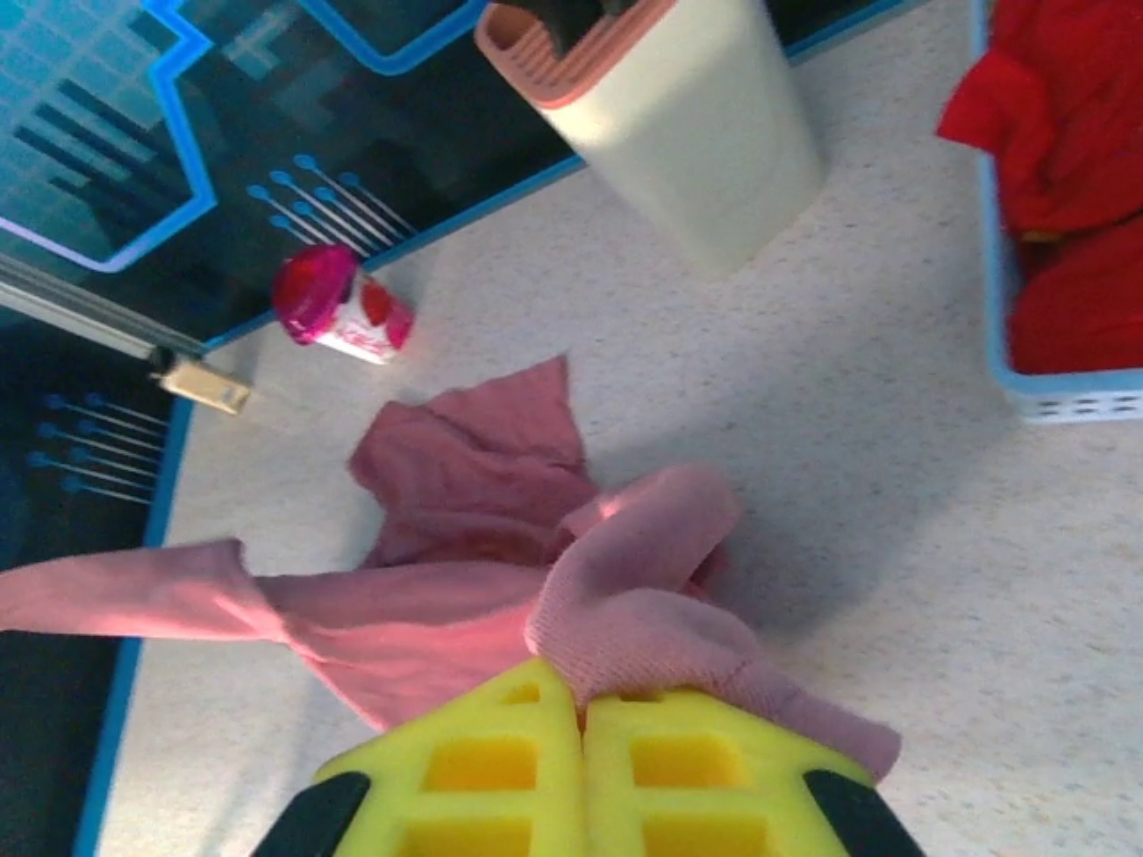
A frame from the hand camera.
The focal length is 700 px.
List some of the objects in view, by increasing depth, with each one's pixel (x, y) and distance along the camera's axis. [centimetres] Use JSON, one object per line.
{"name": "light blue plastic basket", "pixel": [1097, 395], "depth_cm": 31.5}
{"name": "red cloth", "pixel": [1081, 307], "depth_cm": 31.9}
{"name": "red cloth", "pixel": [1056, 95], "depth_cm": 32.7}
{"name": "white plastic container", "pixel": [692, 111], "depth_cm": 38.2}
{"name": "pink snack cup", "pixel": [322, 295], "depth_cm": 60.4}

